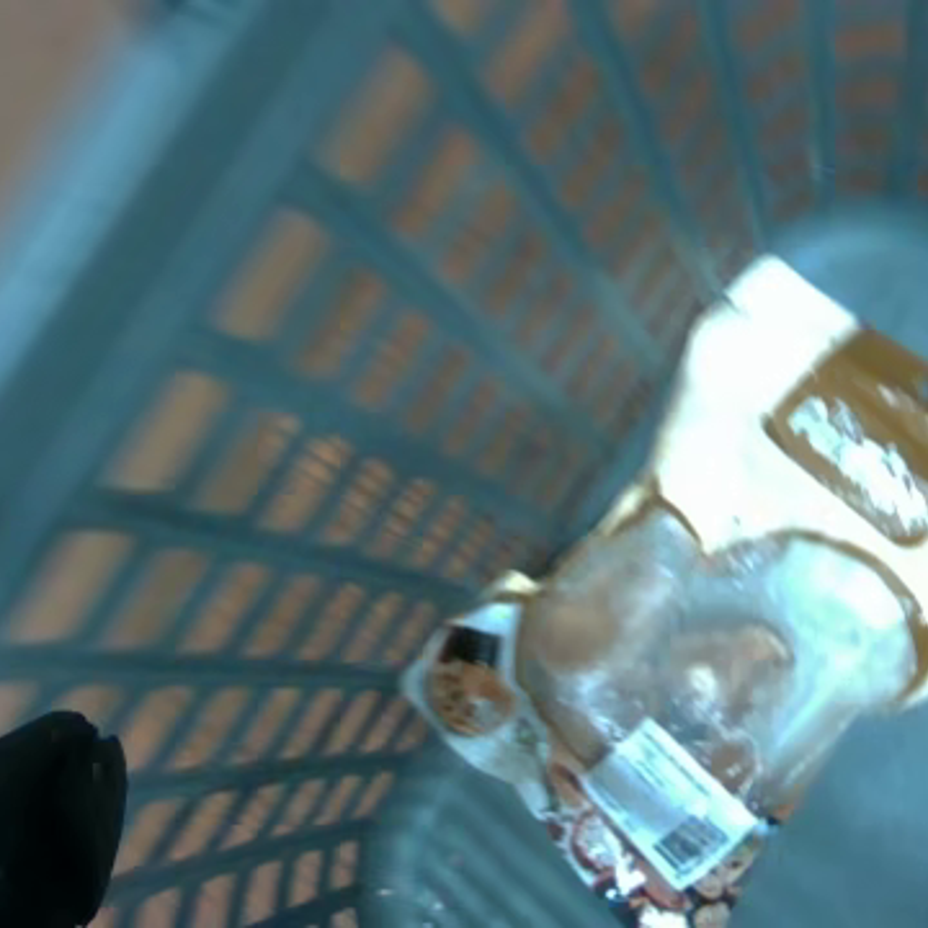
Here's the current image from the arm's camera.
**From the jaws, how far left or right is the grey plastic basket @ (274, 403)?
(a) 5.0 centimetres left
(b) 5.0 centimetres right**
(a)

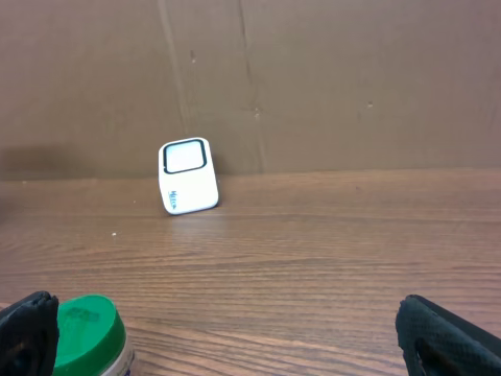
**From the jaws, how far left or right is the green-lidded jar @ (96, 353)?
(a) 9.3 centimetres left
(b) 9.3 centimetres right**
(a)

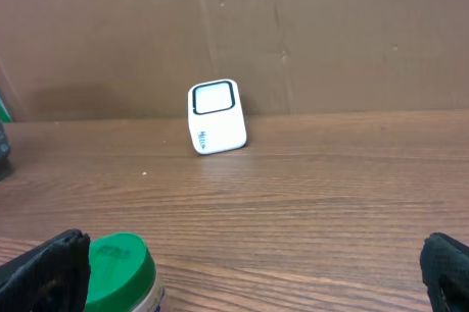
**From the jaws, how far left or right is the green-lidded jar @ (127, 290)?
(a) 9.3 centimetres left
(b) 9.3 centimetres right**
(a)

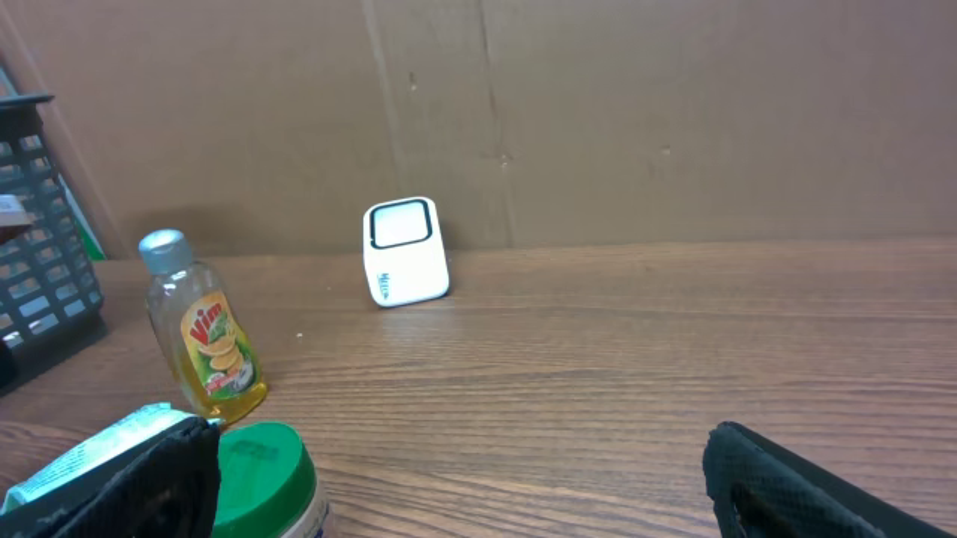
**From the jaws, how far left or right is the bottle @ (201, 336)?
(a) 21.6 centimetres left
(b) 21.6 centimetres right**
(a)

